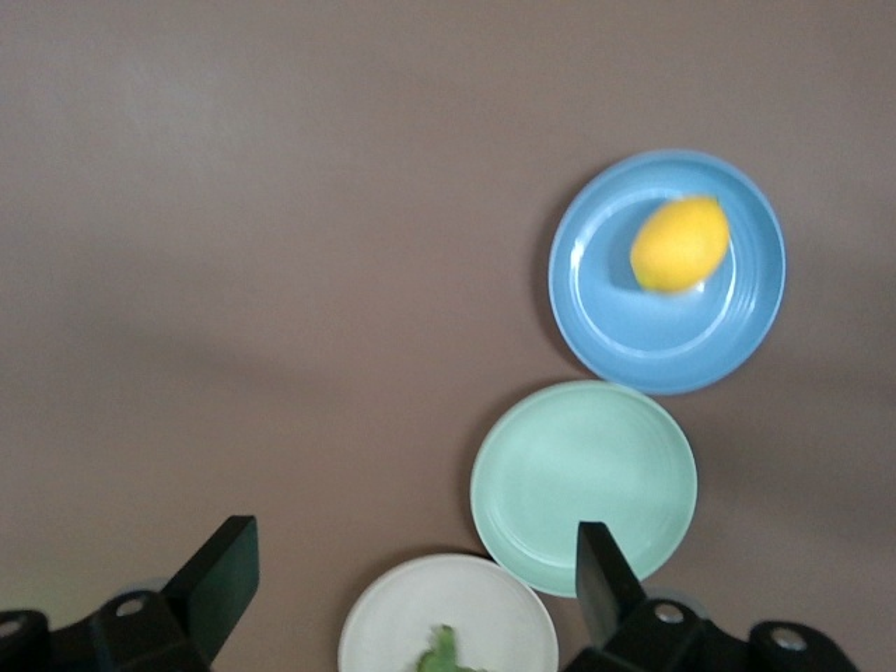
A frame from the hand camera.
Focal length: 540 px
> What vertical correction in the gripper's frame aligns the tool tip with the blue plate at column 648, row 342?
Up: 3.6 cm
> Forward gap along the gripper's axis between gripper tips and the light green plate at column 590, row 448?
Around 31.3 cm
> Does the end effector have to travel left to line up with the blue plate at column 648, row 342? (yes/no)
No
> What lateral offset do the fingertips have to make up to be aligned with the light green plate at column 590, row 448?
Right: 13.2 cm
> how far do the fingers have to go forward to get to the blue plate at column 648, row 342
Around 30.4 cm
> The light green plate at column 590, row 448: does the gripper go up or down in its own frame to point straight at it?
Down
